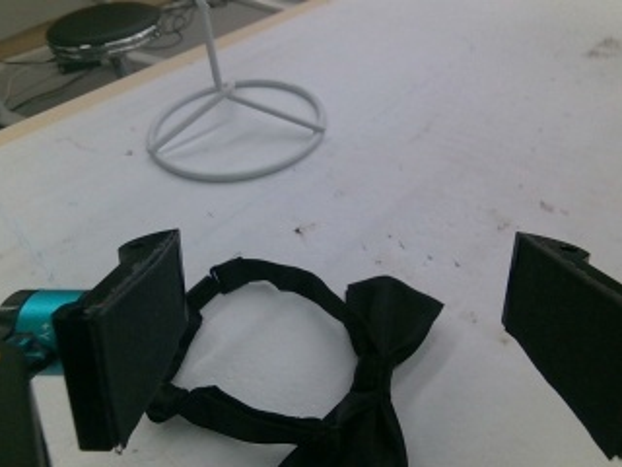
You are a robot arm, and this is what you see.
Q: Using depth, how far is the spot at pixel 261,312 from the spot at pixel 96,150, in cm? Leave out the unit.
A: 20.4
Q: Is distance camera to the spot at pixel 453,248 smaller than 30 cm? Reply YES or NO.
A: YES
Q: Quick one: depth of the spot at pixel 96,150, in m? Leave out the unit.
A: 0.318
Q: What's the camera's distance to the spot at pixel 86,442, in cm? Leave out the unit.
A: 6.9
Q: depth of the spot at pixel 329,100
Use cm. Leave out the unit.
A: 35.1
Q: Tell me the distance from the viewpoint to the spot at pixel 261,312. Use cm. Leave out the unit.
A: 21.0
